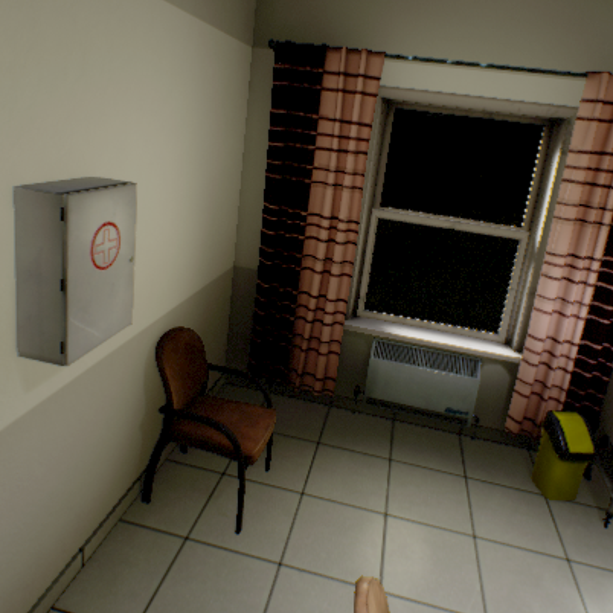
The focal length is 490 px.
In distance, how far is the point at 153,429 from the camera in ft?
9.83

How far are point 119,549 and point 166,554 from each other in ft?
0.76

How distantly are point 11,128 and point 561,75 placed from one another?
2.92 meters

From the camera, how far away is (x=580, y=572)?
279 cm

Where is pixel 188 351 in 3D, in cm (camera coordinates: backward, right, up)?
(-292, -68, -24)

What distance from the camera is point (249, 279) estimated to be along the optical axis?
381 cm

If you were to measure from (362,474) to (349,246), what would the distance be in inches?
59.3

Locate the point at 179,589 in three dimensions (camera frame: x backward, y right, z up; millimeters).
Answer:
(-2464, -580, -1272)

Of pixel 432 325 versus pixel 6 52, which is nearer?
pixel 6 52

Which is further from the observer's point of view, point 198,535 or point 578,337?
point 578,337

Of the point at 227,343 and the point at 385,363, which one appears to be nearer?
the point at 385,363

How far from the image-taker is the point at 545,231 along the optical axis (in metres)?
3.20

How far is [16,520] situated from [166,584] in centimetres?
83

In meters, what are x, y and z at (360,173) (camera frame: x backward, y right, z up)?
(-3.26, 0.38, 0.93)

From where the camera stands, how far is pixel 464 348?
3516 mm

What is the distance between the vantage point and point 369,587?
1.50m

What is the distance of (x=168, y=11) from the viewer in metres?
2.12

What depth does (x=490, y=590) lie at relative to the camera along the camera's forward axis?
2.63 m

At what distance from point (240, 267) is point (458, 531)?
2.25 m

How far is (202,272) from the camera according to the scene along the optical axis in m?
3.20

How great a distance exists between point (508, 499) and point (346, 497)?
105 cm

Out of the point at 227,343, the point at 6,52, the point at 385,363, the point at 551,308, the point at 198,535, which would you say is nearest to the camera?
the point at 6,52

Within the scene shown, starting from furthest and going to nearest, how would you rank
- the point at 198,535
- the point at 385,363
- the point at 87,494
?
the point at 385,363, the point at 198,535, the point at 87,494
